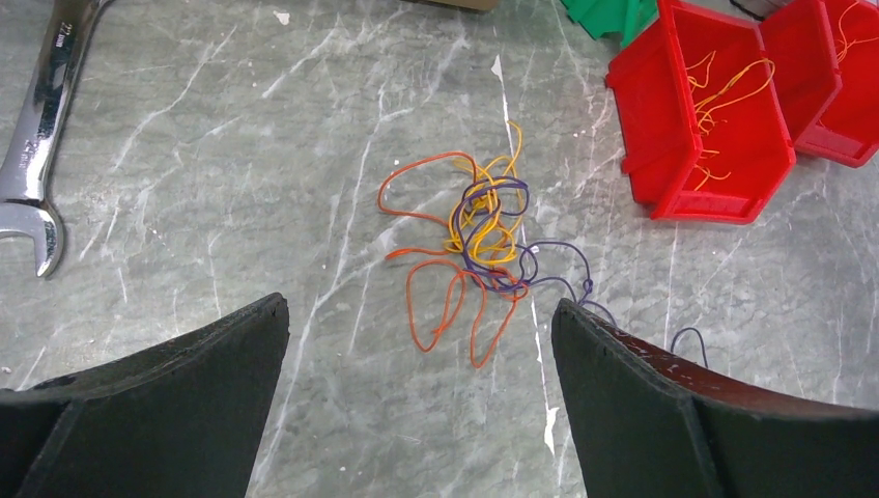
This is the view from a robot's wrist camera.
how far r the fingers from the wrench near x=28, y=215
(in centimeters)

About 23.9 cm

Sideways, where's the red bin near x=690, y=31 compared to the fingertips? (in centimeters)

23.1 cm to the right

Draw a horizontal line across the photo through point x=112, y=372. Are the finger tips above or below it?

Above

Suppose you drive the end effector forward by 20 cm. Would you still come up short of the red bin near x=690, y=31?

Yes

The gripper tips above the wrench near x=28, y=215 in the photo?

No

